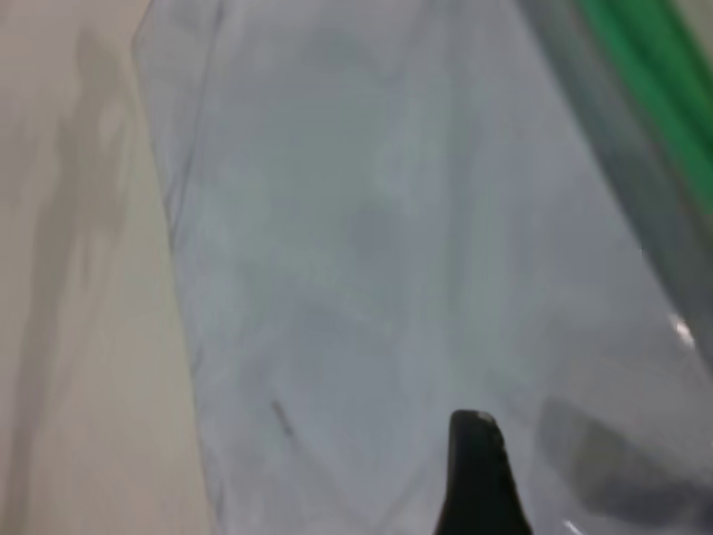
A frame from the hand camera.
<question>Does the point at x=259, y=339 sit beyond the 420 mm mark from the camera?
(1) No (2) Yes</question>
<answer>1</answer>
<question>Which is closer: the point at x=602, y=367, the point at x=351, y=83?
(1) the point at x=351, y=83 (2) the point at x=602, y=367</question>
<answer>2</answer>
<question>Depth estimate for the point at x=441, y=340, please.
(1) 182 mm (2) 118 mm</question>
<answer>1</answer>
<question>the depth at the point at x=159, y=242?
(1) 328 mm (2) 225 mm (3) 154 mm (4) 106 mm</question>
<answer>1</answer>
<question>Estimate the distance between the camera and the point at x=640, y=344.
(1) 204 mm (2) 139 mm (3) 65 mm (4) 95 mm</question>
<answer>2</answer>
